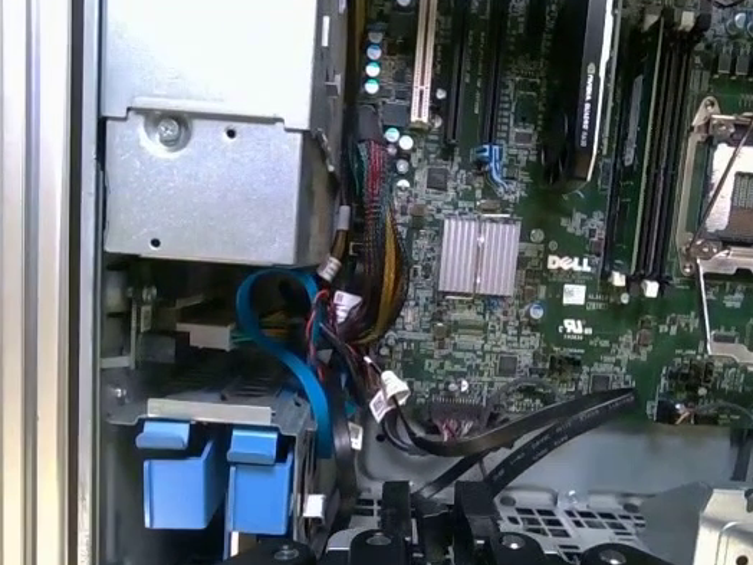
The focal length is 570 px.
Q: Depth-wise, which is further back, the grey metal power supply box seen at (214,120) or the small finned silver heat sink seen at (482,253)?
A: small finned silver heat sink
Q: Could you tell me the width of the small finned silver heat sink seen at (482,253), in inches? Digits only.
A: 1.7
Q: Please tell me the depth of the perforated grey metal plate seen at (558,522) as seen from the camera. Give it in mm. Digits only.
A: 338
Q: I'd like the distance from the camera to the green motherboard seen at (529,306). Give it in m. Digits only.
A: 0.331
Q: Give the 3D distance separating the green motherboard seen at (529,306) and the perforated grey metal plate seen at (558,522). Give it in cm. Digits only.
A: 13.0
